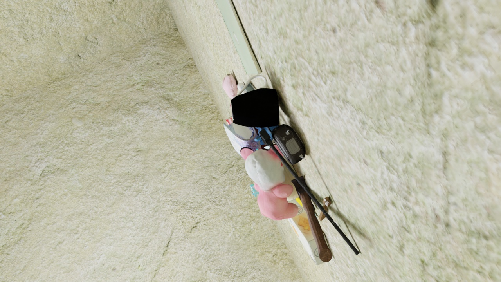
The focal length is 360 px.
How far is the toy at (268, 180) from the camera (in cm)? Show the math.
Edge pixels: (259, 149), (283, 219)
True span across the line of sight ≈ 20.3 cm
Apparent span = √((283 − 259)² + (219 − 149)²) = 74 px
Distance from the camera = focal length × true span / apparent span = 360 × 20.3 / 74 = 98.8 cm
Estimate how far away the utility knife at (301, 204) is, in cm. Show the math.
Edge pixels: (295, 198), (317, 210)
True span across the line of sight ≈ 7.4 cm
Apparent span = √((317 − 295)² + (210 − 198)²) = 25 px
Distance from the camera = focal length × true span / apparent span = 360 × 7.4 / 25 = 106.6 cm
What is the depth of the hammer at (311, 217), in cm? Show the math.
Edge pixels: (291, 180), (322, 262)
True span across the line of sight ≈ 20.1 cm
Apparent span = √((322 − 291)² + (262 − 180)²) = 88 px
Distance from the camera = focal length × true span / apparent span = 360 × 20.1 / 88 = 82.2 cm
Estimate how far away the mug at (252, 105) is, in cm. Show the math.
Edge pixels: (231, 107), (279, 107)
True span across the line of sight ≈ 10.6 cm
Apparent span = 279 − 231 = 48 px
Distance from the camera = focal length × true span / apparent span = 360 × 10.6 / 48 = 79.5 cm
